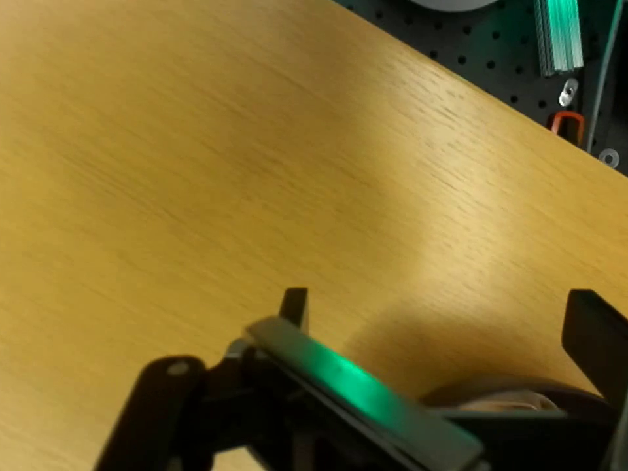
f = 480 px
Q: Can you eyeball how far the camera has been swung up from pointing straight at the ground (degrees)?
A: 5
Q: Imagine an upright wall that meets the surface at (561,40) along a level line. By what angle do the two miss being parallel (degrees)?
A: 83
